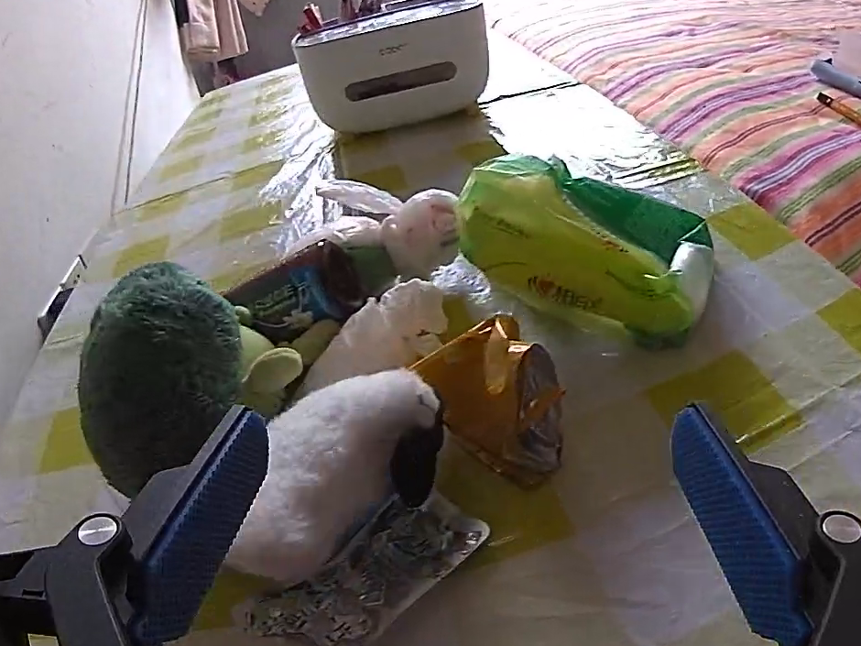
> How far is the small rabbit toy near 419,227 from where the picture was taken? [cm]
Maybe 31.3 cm.
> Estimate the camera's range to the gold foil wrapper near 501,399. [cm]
21.4 cm from the camera.
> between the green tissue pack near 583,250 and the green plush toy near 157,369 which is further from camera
The green tissue pack.
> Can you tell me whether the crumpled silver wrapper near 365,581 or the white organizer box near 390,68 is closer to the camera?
The crumpled silver wrapper, I think.
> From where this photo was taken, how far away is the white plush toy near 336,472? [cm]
Approximately 17.7 cm.
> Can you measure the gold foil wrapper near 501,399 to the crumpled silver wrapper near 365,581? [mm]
That's roughly 89 mm.
